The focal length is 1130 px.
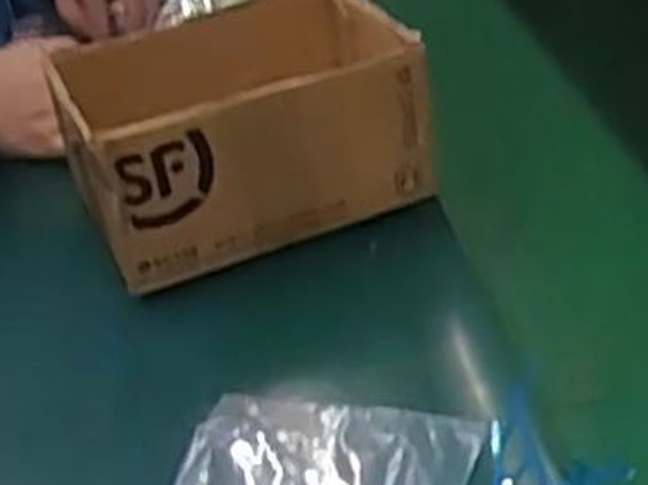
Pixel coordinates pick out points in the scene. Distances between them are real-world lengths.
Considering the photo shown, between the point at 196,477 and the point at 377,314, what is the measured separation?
0.813ft

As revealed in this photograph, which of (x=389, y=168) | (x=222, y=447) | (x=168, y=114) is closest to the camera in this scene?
(x=222, y=447)

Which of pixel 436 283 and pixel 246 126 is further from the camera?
pixel 436 283

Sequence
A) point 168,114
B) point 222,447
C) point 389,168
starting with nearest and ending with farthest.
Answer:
point 222,447 < point 168,114 < point 389,168

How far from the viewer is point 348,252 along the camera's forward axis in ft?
2.30

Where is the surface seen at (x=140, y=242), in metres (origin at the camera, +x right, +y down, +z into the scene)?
(-0.101, 0.000, 0.626)

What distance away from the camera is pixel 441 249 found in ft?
2.25

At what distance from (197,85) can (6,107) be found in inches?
8.61

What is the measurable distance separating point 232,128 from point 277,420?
0.17 m

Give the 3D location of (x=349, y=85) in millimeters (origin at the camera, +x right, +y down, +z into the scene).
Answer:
(15, -88, 635)

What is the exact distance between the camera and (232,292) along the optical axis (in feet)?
2.48

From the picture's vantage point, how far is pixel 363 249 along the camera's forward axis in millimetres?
691

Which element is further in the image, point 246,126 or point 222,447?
point 246,126

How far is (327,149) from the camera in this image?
25.43 inches

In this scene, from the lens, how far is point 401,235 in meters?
0.69

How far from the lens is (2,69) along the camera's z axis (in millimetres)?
780

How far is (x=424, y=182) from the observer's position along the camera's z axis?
0.67 meters

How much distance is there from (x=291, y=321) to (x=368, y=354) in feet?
0.18

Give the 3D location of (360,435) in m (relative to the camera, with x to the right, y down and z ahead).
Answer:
(0.017, 0.088, 0.514)

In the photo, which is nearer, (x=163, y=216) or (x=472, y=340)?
(x=163, y=216)

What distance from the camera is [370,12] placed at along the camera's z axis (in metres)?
0.69

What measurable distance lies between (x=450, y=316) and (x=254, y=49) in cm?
20.2

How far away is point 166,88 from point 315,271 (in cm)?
16.4
